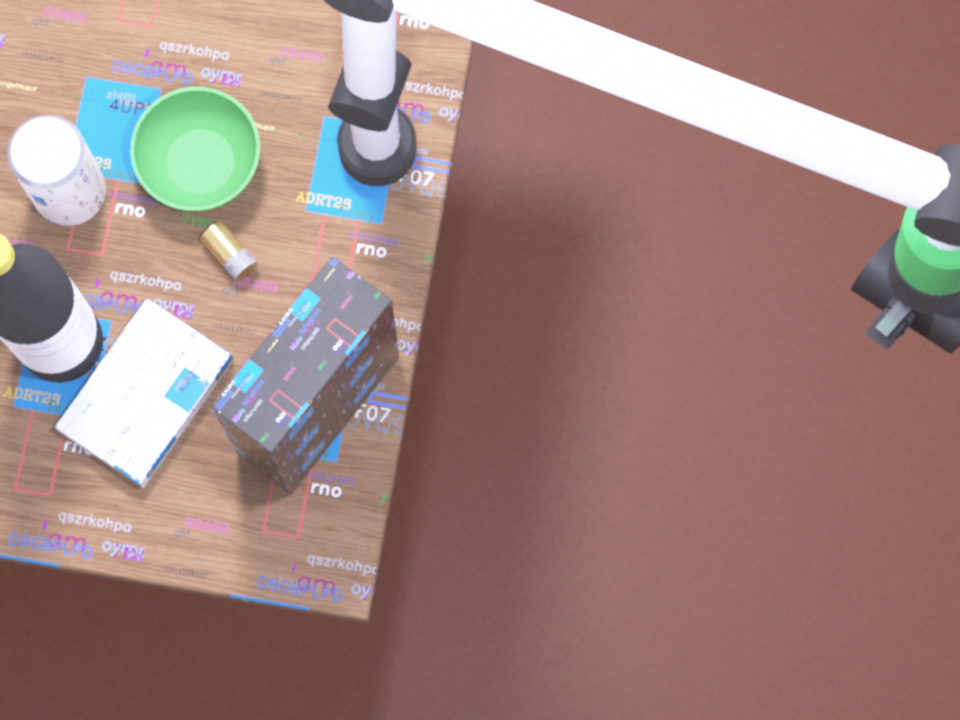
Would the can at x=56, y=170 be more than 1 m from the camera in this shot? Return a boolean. True
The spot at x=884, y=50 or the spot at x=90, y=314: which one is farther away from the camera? The spot at x=884, y=50
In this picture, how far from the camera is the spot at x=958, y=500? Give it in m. 2.6 m
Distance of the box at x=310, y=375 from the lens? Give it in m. 1.8 m
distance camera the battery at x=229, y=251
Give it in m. 2.0 m
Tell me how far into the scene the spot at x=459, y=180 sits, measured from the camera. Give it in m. 2.7 m
